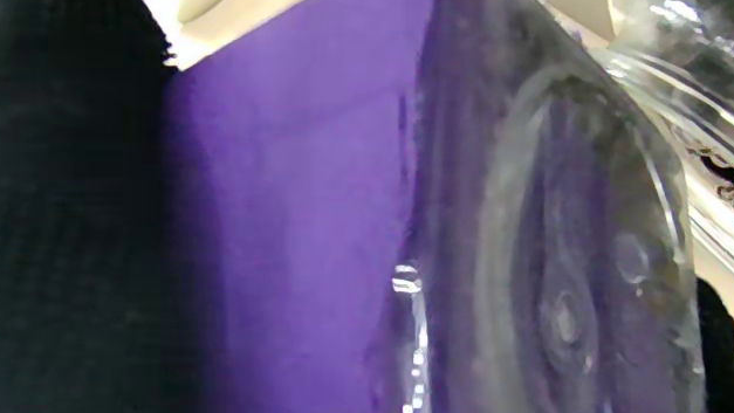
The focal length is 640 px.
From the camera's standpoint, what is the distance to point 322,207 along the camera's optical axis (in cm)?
5.6

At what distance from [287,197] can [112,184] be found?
16mm

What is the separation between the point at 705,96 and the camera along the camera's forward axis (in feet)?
0.306

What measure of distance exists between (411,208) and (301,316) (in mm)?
13

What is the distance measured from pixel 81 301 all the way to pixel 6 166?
0.013m

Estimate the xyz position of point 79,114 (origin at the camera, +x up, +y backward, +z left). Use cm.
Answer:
(0.8, -6.0, 2.6)

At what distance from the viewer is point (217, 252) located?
0.200 ft

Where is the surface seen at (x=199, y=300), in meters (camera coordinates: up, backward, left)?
(-0.009, -0.061, 0.016)

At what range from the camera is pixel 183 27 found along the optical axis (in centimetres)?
103.6

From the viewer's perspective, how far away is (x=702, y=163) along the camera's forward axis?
14.6cm

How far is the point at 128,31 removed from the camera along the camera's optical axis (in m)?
0.069

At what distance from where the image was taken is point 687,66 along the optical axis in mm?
99

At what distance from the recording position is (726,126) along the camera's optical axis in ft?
0.296

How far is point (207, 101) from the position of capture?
2.63 inches

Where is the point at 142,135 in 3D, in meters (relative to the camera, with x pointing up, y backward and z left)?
(0.007, -0.065, 0.022)
